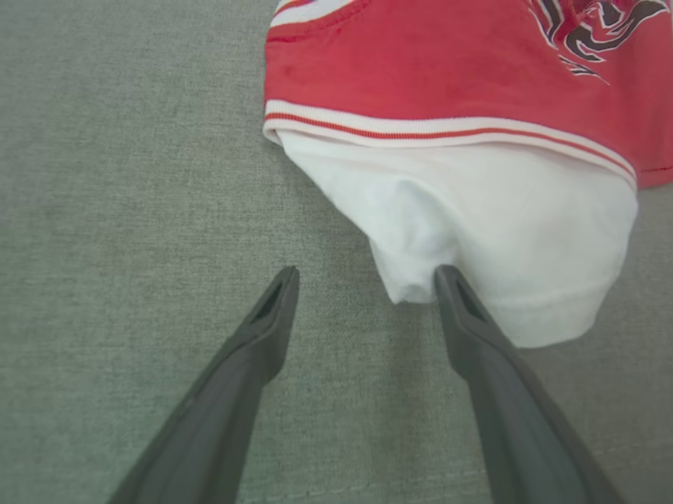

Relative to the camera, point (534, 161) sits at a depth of 5.1 inches.
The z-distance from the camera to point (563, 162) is 5.2 inches.
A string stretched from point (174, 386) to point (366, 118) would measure 4.7 inches.
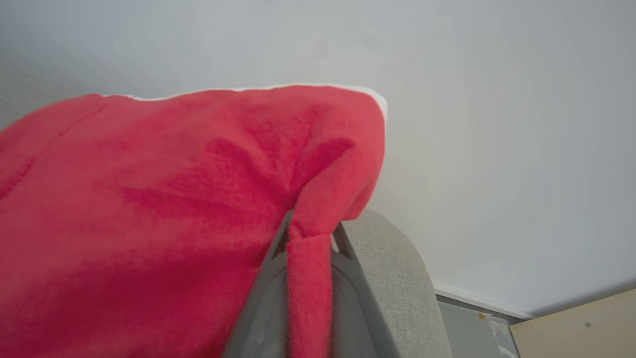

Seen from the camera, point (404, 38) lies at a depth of 10.3 inches.
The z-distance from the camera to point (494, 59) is 10.6 inches.
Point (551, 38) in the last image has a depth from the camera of 9.9 inches.
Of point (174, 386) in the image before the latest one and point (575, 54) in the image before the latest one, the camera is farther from point (575, 54) in the image before the latest one.
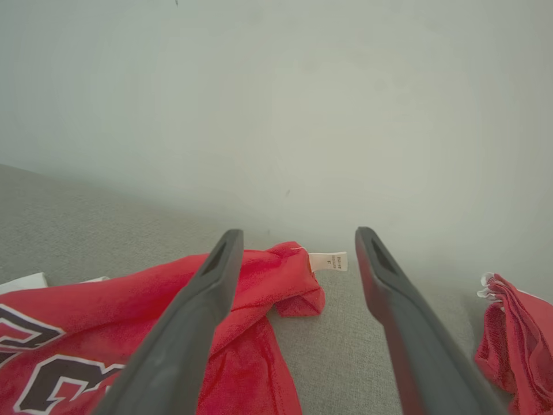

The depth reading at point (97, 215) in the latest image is 15.6 inches.
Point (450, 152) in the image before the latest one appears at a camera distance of 13.4 inches.
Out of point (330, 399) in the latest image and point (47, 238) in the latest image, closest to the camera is point (330, 399) in the latest image.
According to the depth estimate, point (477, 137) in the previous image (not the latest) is 12.8 inches from the camera.
